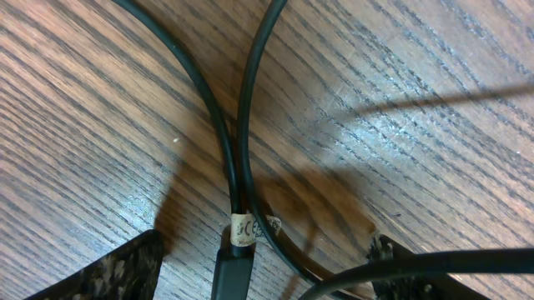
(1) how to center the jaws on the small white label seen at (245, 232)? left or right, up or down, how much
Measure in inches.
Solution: 0.2 to the left; 0.4 up
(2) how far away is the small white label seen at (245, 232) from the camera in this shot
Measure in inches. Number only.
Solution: 3.4
